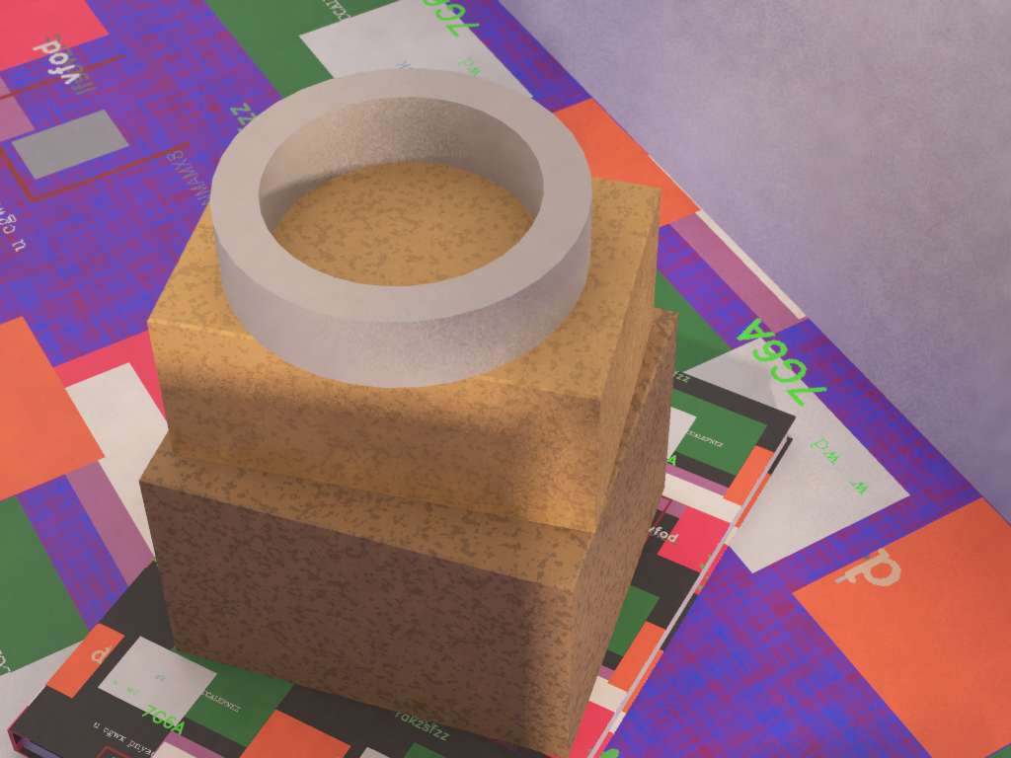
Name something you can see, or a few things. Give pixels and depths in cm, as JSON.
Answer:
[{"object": "box", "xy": [433, 435], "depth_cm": 53.3}]

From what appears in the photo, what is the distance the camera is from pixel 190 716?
60.8 cm

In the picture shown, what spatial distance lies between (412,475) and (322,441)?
1.04 inches

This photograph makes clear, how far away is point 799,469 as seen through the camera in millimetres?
691

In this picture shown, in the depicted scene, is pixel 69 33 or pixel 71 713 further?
pixel 69 33

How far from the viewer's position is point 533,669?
0.567 metres

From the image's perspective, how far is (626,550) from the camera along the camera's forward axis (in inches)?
24.20

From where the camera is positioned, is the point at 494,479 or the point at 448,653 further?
the point at 448,653

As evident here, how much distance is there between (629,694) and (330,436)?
0.475 ft

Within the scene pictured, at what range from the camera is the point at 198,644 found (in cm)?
61.6

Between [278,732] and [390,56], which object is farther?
[390,56]

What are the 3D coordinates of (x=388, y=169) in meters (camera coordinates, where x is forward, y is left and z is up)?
(0.568, 0.034, 0.060)

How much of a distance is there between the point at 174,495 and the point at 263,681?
0.084 m

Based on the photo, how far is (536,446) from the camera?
52.6 centimetres

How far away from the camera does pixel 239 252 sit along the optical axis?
0.509 meters

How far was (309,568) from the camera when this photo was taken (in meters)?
0.567

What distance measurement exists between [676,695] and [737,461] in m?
0.091

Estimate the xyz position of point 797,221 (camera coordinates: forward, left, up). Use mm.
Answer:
(722, -107, 58)
